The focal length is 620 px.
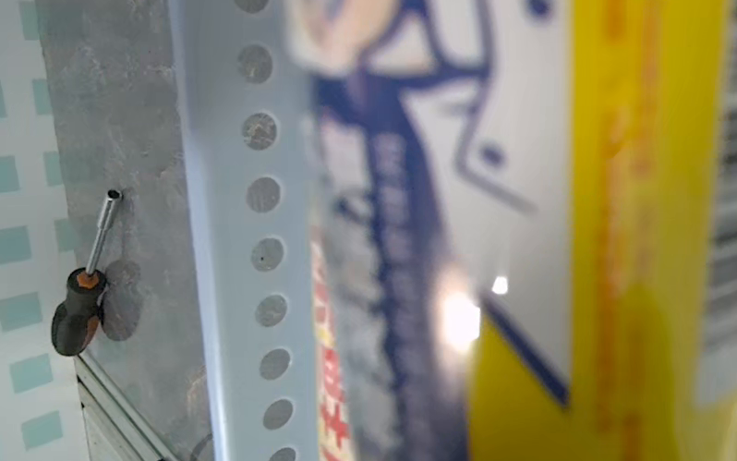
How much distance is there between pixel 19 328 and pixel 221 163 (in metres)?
0.607

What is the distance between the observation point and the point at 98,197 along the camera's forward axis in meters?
0.555

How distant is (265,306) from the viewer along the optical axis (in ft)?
0.569

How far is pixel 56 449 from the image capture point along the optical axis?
2.441 ft

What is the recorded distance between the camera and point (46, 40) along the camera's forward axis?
0.580 meters

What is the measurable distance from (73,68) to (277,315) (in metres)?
0.429

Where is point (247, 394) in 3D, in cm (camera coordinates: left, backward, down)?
(2.8, -17.8, 4.0)

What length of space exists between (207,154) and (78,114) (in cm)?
43.6

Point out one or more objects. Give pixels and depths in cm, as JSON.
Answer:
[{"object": "screwdriver", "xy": [80, 308], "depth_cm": 58.5}]

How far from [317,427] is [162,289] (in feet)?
1.021

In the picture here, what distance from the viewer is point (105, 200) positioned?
0.512 metres

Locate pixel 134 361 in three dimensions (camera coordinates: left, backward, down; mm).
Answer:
(171, -567, 97)

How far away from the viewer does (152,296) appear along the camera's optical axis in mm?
498

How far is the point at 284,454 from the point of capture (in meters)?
0.188

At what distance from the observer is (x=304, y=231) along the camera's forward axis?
173 mm
